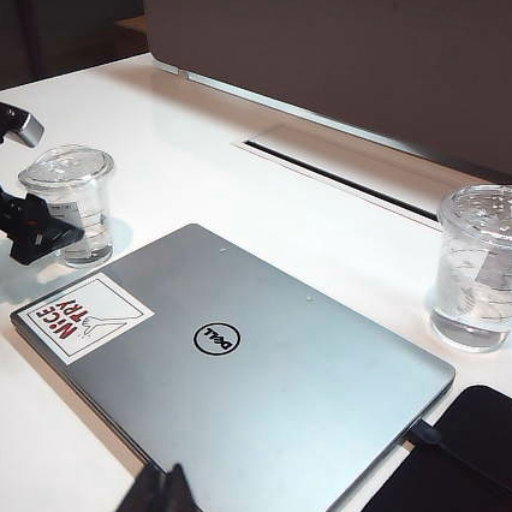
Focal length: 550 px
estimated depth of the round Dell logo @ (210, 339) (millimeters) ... 471
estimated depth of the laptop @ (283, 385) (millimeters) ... 428
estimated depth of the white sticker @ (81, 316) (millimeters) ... 499
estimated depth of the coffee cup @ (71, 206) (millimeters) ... 538
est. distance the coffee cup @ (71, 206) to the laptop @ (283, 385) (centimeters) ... 27
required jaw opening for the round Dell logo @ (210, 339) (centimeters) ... 4
